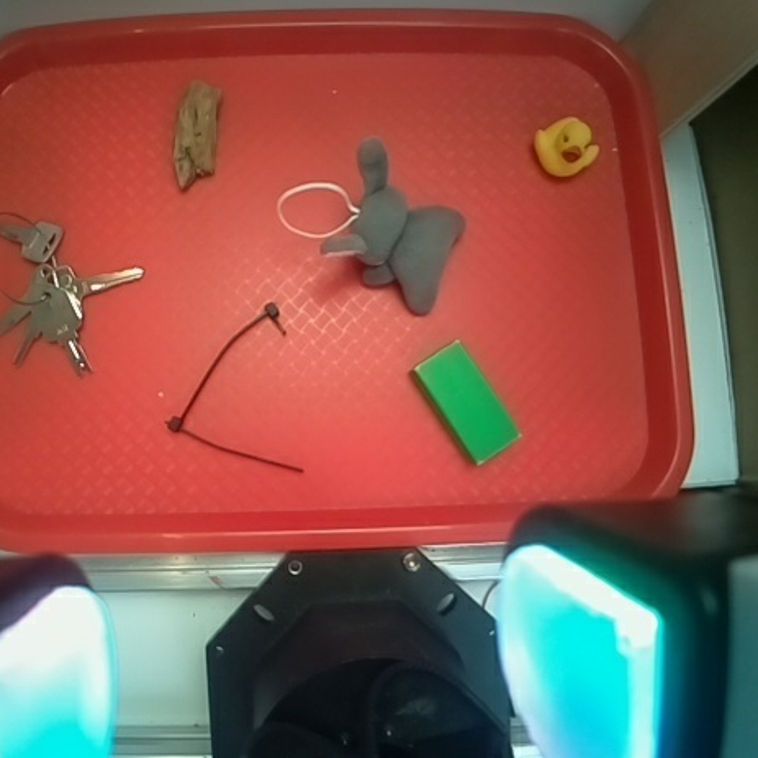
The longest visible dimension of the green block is 6 cm.
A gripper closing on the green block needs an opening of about 3 cm.
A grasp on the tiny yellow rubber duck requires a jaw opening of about 3 cm.
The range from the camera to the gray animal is 27 cm.
